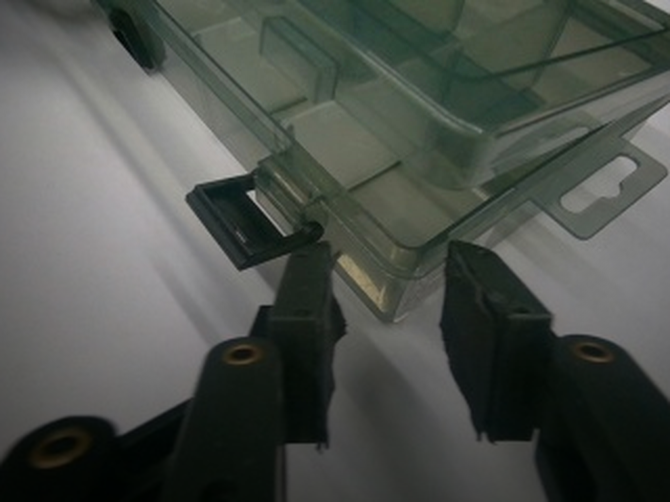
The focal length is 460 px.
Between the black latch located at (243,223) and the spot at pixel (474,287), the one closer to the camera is the spot at pixel (474,287).
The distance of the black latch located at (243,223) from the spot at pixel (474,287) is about 6.2 cm.
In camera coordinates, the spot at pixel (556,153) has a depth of 11.8 cm.
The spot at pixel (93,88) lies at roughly 18.2 cm from the camera.
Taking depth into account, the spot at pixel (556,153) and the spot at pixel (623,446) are 8.7 cm apart.
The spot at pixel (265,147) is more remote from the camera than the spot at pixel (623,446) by 7.4 cm.
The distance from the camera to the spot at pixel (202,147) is 16.8 cm.
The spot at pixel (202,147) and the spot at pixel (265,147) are 5.5 cm apart.
